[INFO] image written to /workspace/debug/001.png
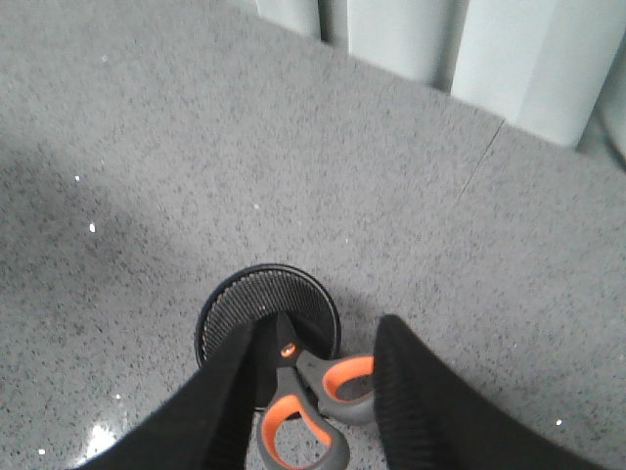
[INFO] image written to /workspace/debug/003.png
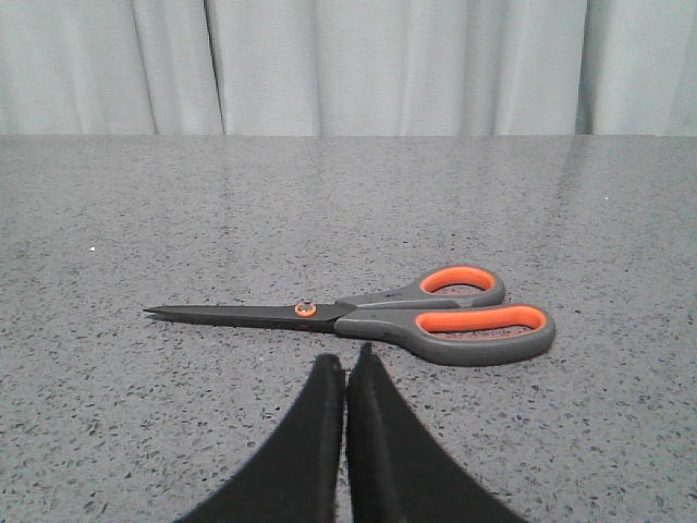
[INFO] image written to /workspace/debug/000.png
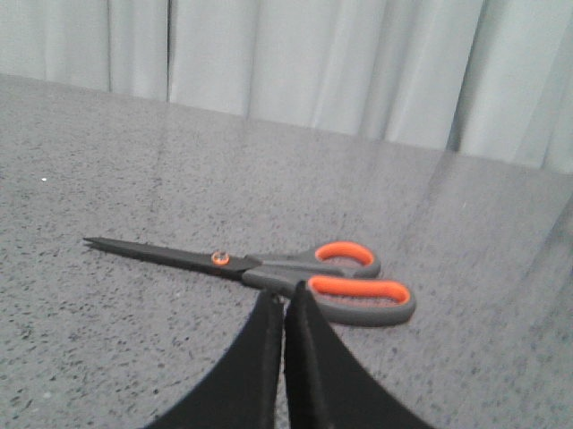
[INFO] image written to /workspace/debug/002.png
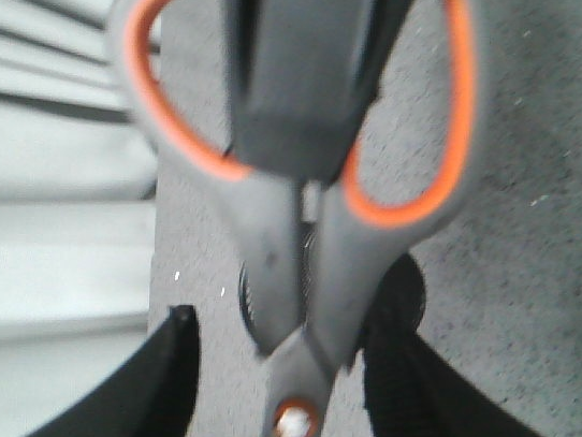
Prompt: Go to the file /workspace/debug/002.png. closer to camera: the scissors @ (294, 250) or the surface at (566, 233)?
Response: The scissors @ (294, 250)

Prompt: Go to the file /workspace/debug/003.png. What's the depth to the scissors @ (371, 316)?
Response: 258 millimetres

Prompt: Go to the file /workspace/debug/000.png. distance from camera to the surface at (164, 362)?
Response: 198 millimetres

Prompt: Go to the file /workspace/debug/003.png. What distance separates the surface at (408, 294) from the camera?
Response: 277 millimetres

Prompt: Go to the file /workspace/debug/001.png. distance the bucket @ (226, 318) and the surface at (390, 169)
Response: 217 millimetres

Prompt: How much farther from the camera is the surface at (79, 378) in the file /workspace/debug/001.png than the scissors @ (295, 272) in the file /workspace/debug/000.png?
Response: 114 millimetres

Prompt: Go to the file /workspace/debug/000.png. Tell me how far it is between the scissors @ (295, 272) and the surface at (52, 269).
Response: 134 millimetres

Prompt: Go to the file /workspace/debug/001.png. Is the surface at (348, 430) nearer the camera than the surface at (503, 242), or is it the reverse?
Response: The surface at (348, 430)

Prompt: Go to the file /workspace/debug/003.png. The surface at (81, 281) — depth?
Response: 305 millimetres

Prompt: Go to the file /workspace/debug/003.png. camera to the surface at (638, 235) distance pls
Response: 374 millimetres

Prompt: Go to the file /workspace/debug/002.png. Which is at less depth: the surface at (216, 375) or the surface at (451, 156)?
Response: The surface at (451, 156)

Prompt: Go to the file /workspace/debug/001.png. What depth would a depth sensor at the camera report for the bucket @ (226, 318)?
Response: 315 millimetres

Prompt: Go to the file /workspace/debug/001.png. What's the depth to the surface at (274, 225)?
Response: 429 millimetres

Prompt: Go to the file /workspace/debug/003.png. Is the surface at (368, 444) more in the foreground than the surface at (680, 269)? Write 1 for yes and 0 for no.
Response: 1

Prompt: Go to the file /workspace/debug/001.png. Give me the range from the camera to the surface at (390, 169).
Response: 448 millimetres

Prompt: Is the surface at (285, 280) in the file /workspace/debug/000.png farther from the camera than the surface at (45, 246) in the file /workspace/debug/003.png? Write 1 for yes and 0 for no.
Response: 0

